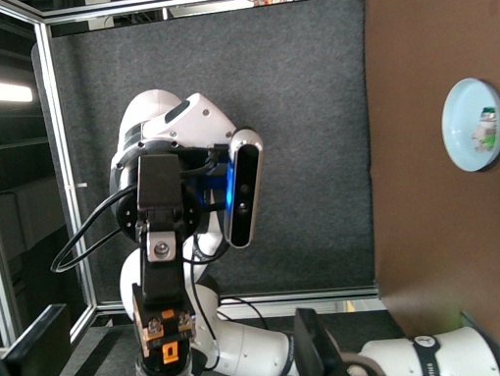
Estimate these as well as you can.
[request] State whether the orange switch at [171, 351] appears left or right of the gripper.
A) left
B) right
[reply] A) left
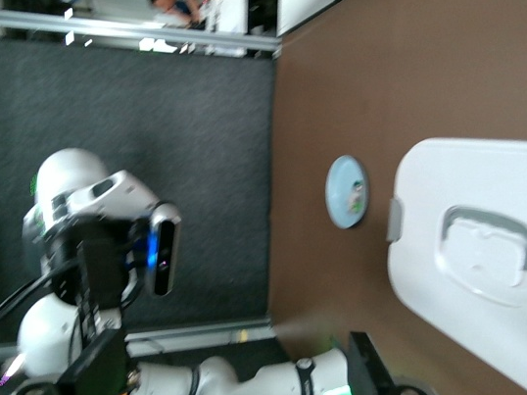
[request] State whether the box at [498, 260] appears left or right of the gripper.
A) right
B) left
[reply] A) right
